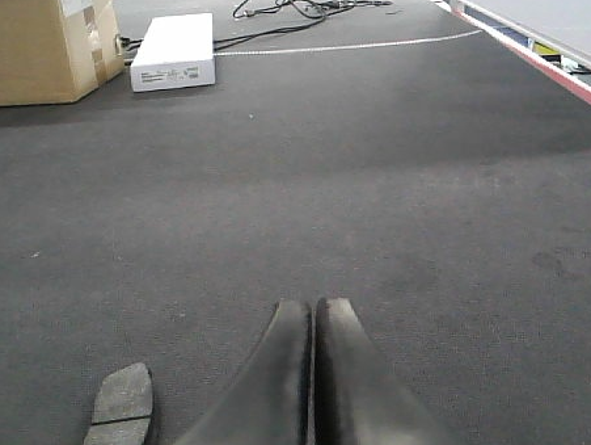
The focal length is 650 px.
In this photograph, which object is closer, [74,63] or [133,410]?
[133,410]

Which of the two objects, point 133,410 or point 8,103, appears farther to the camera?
point 8,103

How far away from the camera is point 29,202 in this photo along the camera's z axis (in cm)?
69.7

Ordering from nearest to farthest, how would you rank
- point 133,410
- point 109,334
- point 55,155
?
point 133,410
point 109,334
point 55,155

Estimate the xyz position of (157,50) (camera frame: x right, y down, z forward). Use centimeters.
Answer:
(-25.5, -31.9, 119.8)

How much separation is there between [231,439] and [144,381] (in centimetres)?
33.4

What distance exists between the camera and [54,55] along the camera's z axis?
1.040 metres

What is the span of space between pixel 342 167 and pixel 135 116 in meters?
0.403

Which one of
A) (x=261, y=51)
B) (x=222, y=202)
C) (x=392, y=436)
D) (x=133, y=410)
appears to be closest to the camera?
(x=392, y=436)

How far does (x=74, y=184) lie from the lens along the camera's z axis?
0.734m

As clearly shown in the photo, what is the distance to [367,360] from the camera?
0.096 meters

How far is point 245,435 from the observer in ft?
0.249

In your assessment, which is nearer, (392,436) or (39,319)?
(392,436)

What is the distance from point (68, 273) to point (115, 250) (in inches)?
1.81

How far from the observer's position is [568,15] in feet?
3.347

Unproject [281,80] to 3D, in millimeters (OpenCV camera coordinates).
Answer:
(-24, -247, 1117)

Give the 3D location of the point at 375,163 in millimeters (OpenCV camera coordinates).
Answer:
(90, -66, 723)

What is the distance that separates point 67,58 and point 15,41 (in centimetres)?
8.2

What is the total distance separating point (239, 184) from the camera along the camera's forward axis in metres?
0.695

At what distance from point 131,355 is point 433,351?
0.197 meters

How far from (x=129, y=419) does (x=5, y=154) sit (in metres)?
0.606

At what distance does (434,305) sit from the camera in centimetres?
45.8

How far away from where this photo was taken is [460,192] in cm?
62.9
